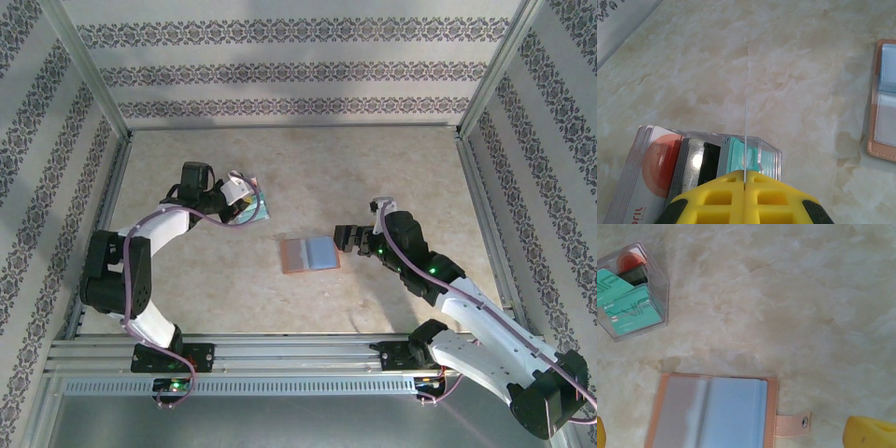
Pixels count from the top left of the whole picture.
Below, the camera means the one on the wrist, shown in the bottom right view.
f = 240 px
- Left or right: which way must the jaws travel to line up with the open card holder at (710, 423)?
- left
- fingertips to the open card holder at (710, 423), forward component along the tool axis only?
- 13.7 centimetres
